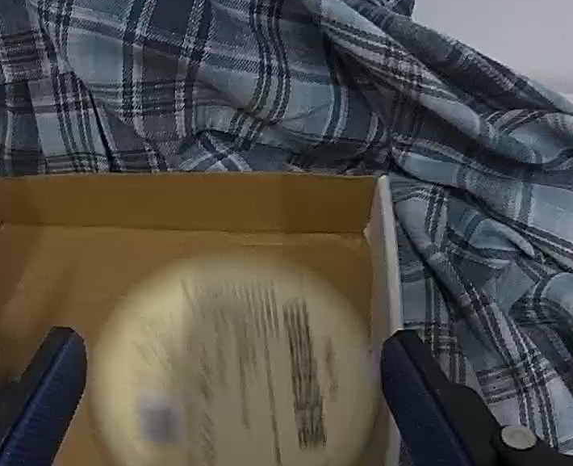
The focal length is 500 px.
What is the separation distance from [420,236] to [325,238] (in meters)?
0.051

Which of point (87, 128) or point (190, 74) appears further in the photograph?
point (87, 128)

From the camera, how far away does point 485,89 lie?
197mm

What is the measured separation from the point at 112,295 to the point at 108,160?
0.073 metres

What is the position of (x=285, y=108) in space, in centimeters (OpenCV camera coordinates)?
(0.0, -5.6, 22.2)

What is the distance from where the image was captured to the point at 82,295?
9.48 inches

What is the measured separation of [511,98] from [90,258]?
0.745ft

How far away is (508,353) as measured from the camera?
187 millimetres

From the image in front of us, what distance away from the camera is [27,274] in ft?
0.826

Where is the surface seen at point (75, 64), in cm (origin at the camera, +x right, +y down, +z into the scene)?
(-9.2, -7.5, 19.6)

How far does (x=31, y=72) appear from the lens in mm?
215

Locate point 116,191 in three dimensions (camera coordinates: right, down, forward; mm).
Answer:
(-88, -22, 248)

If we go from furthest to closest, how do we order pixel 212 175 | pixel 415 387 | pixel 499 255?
1. pixel 212 175
2. pixel 499 255
3. pixel 415 387

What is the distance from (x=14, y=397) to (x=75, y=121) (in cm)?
19.3

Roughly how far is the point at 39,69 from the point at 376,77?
0.538ft

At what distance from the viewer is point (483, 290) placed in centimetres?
20.7

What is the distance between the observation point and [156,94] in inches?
8.15

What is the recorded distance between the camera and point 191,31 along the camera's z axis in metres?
0.189

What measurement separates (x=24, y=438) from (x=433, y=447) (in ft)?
0.231

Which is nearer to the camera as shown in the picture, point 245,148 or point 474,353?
point 474,353

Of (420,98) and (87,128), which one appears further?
(87,128)

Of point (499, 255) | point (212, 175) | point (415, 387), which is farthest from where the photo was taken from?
point (212, 175)

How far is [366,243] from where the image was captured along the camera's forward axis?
9.68 inches
